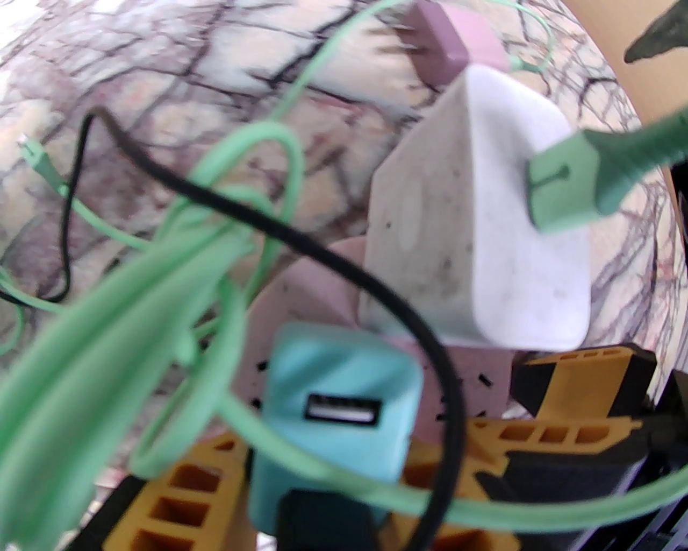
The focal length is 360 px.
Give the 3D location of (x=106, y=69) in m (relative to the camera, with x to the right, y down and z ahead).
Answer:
(-0.094, -0.089, 0.121)

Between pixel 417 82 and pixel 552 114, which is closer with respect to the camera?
pixel 552 114

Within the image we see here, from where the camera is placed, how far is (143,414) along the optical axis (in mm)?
114

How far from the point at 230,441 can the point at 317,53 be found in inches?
6.05

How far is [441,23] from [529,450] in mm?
165

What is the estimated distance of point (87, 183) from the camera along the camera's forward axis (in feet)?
0.384

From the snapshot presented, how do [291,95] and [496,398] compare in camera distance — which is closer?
[496,398]

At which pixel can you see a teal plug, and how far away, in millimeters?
(338, 409), 59 millimeters

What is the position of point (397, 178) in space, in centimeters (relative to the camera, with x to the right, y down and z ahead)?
(2.2, -2.3, 9.3)

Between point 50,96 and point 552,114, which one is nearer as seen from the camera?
point 552,114

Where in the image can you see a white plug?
(473, 216)

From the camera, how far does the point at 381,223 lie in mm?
101

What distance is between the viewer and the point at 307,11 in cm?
14.3

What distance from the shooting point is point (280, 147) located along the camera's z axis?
5.25 inches

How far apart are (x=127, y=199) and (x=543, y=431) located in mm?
154

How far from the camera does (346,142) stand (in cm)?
13.9

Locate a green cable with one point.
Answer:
(580,178)

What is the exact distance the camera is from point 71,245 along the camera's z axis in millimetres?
114

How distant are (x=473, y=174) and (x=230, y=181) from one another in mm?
97

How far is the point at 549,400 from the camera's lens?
12.2 cm
